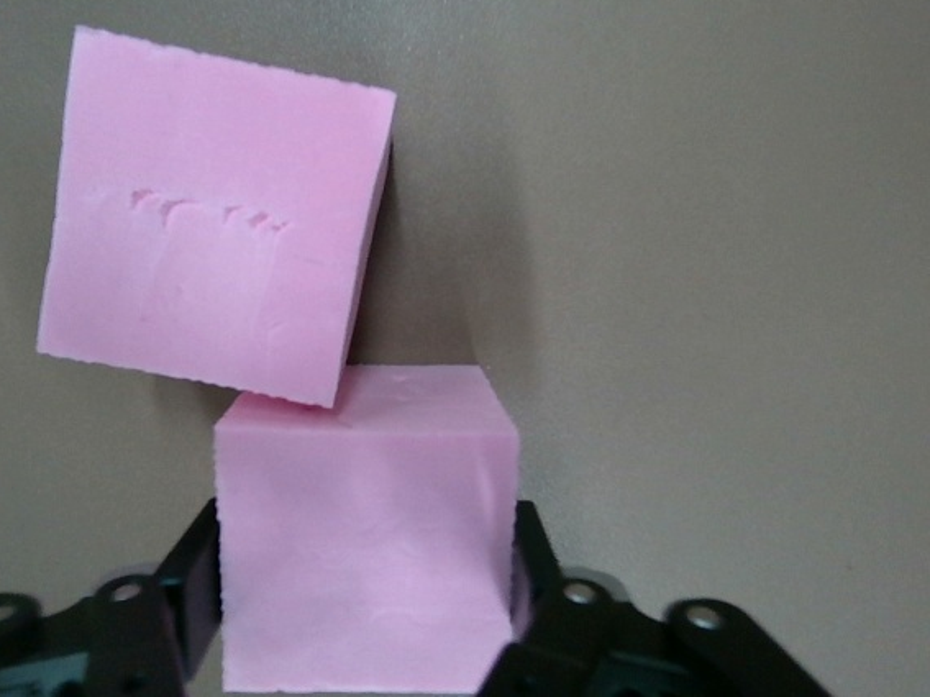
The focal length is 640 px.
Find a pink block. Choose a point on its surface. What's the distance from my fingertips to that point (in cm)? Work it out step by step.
Where the fingertips would meet: at (370, 550), depth: about 16.4 cm
Pink block: at (220, 181), depth: about 12.1 cm
Ahead = object depth - fingertip depth = 12.1 - 16.4 = -4.3 cm
Right of the fingertips: about -2.6 cm
Down from the fingertips: about -8.7 cm
Distance = sqrt(ahead^2 + right^2 + down^2) = sqrt((-4.3)^2 + (-2.6)^2 + (-8.7)^2) = 10.0 cm
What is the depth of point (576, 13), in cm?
17.6
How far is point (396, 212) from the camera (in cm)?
18.2
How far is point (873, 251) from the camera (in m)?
0.188
